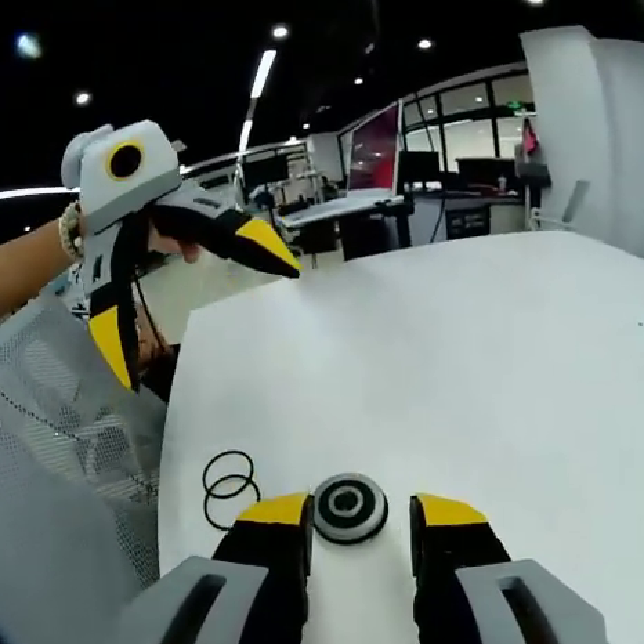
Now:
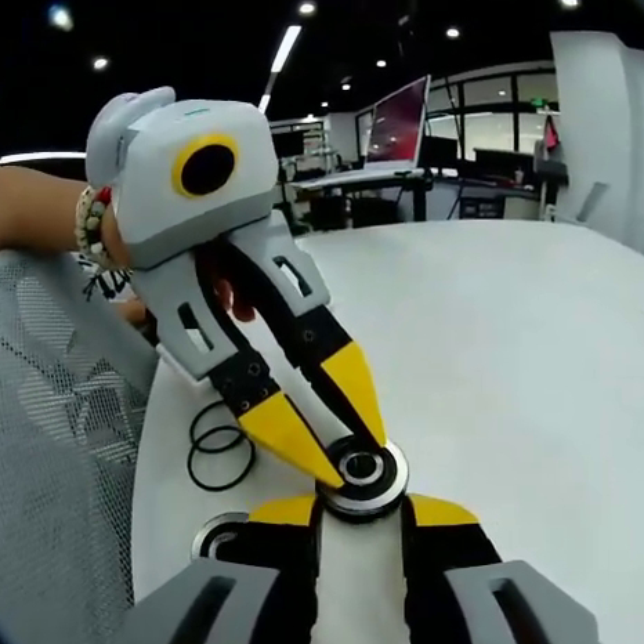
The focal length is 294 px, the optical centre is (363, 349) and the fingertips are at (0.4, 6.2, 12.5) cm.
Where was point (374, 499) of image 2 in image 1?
[358, 526]
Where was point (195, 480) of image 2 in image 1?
[211, 521]
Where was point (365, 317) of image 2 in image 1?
[357, 347]
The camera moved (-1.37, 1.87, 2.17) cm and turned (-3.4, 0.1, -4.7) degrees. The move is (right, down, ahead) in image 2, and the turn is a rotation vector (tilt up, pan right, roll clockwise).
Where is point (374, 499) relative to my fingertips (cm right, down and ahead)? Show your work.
Match in image 1: (358, 526)
Lens distortion: too large to triangulate
Depth ≈ 11.2 cm
Right of the camera ≈ 0.5 cm
Down from the camera ≈ 6.3 cm
Offset = (right, down, depth) - fingertips = (0.5, 6.3, 11.2) - (0.4, 6.2, 12.5) = (0.1, 0.1, -1.3) cm
If I closed now, would that point be between the fingertips? yes
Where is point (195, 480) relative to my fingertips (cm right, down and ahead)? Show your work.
Match in image 1: (211, 521)
Lens distortion: too large to triangulate
Depth ≈ 13.3 cm
Right of the camera ≈ -9.4 cm
Down from the camera ≈ 7.3 cm
Offset = (right, down, depth) - fingertips = (-9.4, 7.3, 13.3) - (0.4, 6.2, 12.5) = (-9.8, 1.1, 0.8) cm
If I closed now, would that point be between the fingertips? no
